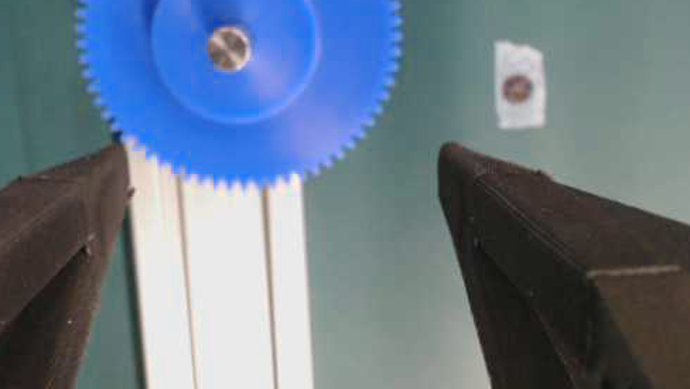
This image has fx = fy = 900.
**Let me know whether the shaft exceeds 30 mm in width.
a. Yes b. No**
b.

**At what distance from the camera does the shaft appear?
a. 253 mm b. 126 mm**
a.

